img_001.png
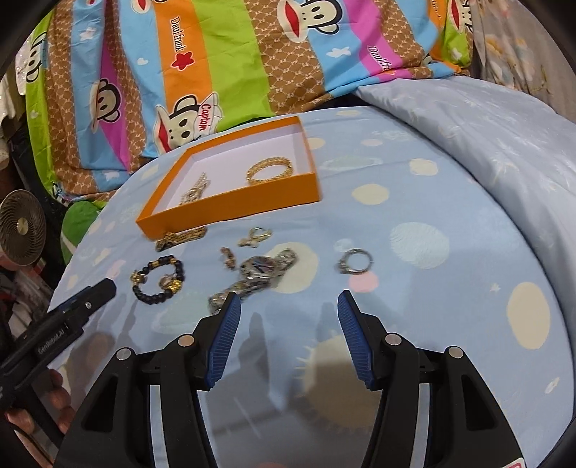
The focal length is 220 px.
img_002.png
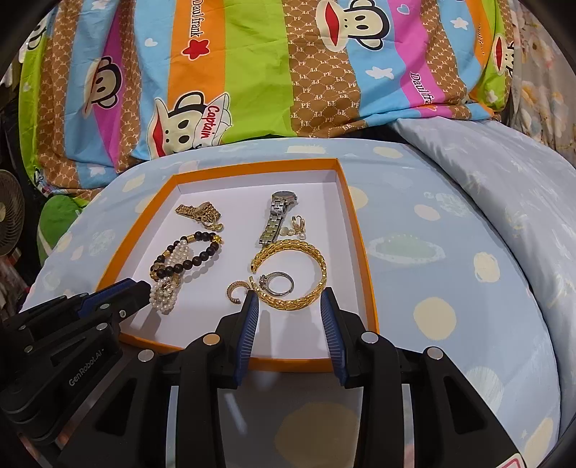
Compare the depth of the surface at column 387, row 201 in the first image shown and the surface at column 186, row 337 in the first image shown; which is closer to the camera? The surface at column 186, row 337 in the first image shown.
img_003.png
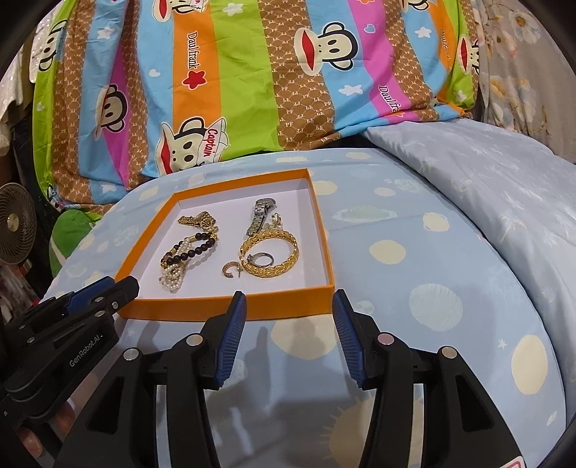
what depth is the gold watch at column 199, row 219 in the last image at Close to 10.8 inches.
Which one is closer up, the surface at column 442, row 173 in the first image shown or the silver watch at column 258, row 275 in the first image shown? That would be the silver watch at column 258, row 275 in the first image shown.
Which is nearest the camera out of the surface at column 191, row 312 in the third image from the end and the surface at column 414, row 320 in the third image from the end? The surface at column 414, row 320 in the third image from the end, I think.
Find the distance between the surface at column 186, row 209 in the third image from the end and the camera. Its depth is about 8.1 inches.
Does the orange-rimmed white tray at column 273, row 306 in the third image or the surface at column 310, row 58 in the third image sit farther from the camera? the surface at column 310, row 58 in the third image
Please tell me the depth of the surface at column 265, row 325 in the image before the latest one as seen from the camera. Roughly 5.4 inches.
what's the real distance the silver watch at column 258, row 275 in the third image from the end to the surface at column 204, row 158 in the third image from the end About 12.1 inches, straight-line.
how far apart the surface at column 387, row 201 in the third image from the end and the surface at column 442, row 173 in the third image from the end They're about 3.7 inches apart.
